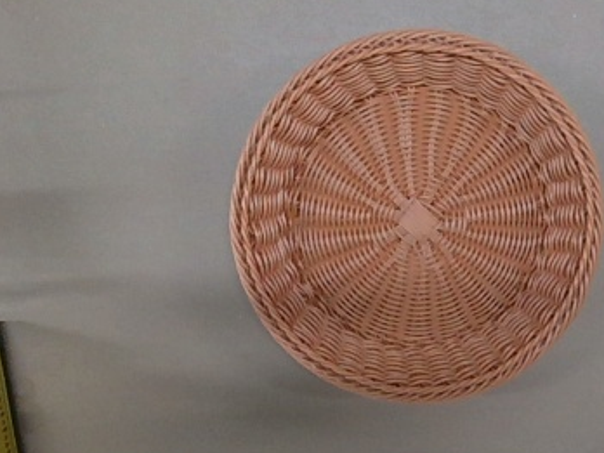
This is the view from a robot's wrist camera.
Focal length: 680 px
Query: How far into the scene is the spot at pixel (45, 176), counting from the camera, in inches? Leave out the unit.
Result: 24
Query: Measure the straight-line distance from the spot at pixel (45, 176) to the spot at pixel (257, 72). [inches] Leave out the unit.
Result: 8
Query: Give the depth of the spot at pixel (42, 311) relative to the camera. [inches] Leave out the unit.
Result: 25
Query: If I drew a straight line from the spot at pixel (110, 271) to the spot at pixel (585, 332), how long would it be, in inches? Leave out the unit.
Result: 17
